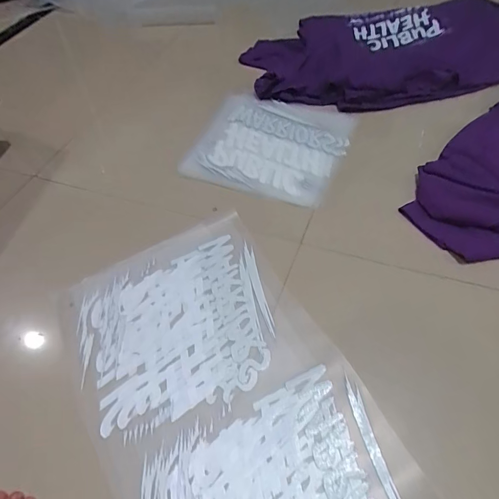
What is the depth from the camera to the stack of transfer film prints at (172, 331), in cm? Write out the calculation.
Opposite edges: (79, 379), (274, 297)
Physical span across the line of sight ≈ 32.3 cm
Span in the image = √((274 - 79)² + (379 - 297)²) = 212 px
Focal length ≈ 400 px
Depth = focal length · physical span / span in the image = 400 · 32.3 / 212 = 60.9 cm
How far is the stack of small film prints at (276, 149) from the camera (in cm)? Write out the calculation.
Opposite edges: (206, 130), (339, 163)
Physical span across the line of sight ≈ 29.8 cm
Span in the image = √((339 - 206)² + (163 - 130)²) = 137 px
Depth = focal length · physical span / span in the image = 400 · 29.8 / 137 = 87.0 cm
